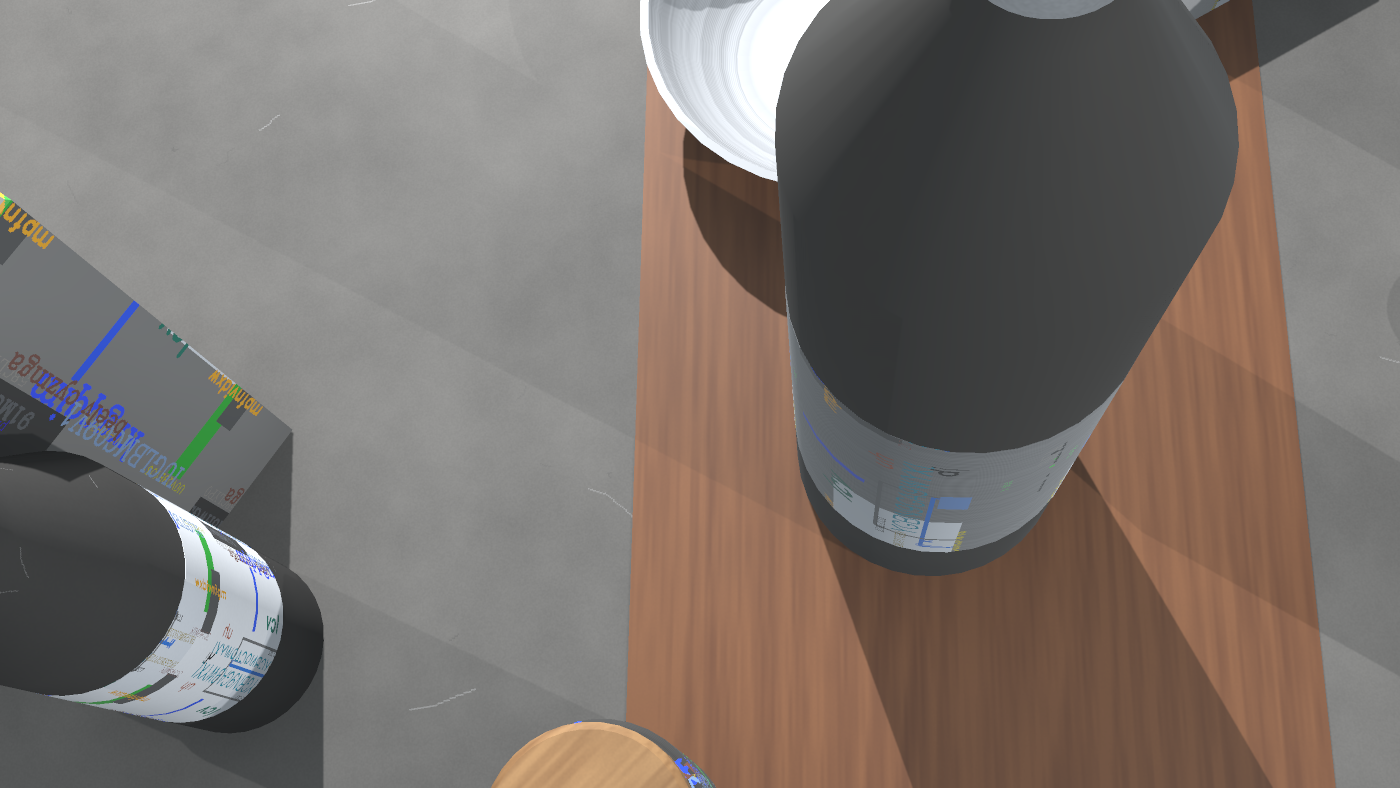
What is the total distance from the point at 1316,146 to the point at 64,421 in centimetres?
42.2

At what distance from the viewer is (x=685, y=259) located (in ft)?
1.760

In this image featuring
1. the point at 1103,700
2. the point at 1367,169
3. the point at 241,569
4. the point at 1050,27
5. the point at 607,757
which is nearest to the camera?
the point at 1050,27

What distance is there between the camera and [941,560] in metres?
0.470

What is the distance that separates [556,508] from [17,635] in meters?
0.197

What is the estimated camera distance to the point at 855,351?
312mm

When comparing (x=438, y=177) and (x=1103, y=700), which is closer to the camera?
(x=1103, y=700)

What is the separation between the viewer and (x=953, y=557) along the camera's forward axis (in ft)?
1.531

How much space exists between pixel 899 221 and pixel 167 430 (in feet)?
0.920

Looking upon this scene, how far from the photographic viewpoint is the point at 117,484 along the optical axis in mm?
379

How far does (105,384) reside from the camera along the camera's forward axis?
417mm

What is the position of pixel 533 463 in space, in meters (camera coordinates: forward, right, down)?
(0.519, -0.058, 0.024)

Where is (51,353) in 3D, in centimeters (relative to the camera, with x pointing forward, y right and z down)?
(38.9, -16.9, -1.1)

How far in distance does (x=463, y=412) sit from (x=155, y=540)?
15.8cm

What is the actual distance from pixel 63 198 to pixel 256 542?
160 millimetres

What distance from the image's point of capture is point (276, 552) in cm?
51.6

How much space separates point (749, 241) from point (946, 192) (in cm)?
28.3

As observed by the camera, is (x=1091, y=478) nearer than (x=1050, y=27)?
No

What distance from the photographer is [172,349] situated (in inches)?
17.19

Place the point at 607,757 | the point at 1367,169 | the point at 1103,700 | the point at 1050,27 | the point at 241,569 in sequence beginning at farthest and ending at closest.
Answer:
the point at 1367,169 > the point at 1103,700 > the point at 241,569 > the point at 607,757 > the point at 1050,27

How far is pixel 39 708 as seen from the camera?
1.662ft

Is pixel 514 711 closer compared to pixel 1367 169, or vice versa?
pixel 514 711

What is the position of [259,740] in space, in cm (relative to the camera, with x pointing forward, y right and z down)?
(49.7, -14.7, 11.5)
